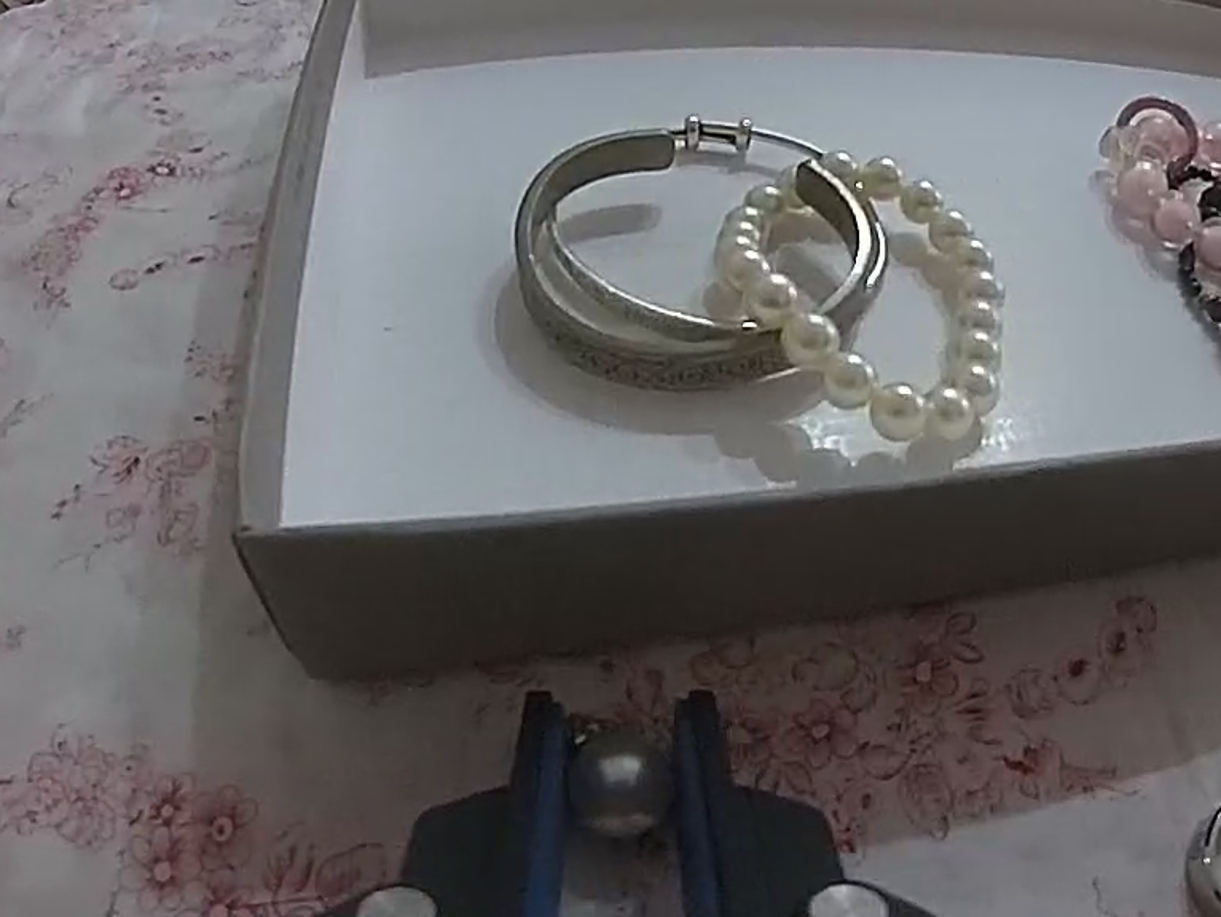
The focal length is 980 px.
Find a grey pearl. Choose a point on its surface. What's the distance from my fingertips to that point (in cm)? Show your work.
Where the fingertips would meet: pixel (617, 746), depth ≈ 13.1 cm
Grey pearl: pixel (619, 771), depth ≈ 11.7 cm
Forward = object depth − fingertip depth = 11.7 − 13.1 = -1.4 cm
Right of the fingertips ≈ 0.0 cm
Down from the fingertips ≈ 0.0 cm
Straight-line distance = √(forward² + right² + down²) = √((-1.4)² + 0.0² + 0.0²) = 1.4 cm
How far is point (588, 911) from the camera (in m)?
0.115
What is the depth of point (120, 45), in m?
0.275
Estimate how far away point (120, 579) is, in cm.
14.4
